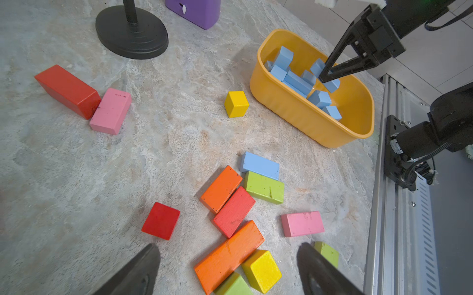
the red cube at x=161, y=220, width
A rough figure will do. -> ~3 cm
How far does the red cube at x=161, y=220 sit from the yellow cube at x=260, y=267? A rough figure will do. -> ~11 cm
How far does the camera sit from the yellow cube at x=260, y=267? A rough figure will do. -> ~18 cm
